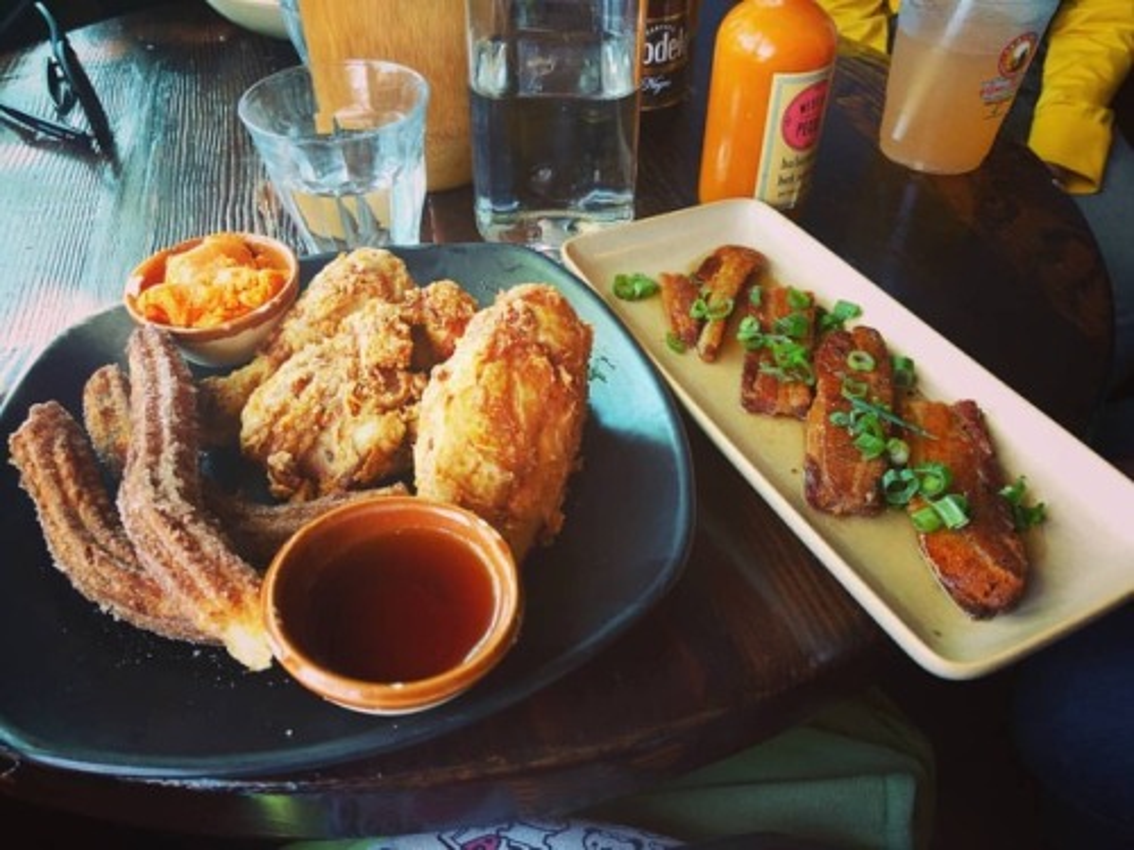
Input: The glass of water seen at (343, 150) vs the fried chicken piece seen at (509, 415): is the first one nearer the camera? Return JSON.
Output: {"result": false}
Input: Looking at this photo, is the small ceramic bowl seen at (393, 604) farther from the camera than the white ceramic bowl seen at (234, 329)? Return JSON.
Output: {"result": false}
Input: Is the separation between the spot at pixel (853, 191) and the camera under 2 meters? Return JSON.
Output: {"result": true}
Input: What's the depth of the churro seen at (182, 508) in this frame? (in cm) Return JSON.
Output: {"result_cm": 41.0}
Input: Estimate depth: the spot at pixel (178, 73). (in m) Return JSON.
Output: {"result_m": 0.789}
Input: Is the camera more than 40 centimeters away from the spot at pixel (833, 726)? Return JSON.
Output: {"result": true}
